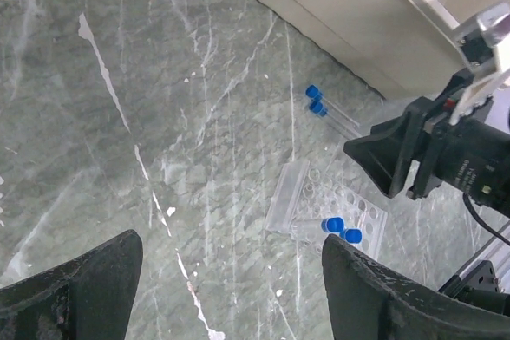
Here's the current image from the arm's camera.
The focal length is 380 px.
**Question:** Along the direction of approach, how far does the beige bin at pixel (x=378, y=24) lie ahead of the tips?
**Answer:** 27.6 cm ahead.

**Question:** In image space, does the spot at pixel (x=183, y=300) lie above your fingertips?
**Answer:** No.

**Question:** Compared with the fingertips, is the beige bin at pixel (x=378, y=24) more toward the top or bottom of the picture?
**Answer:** The beige bin at pixel (x=378, y=24) is closer to the top edge than the fingertips.

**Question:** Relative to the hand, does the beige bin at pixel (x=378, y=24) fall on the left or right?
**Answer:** Confirmed: right.

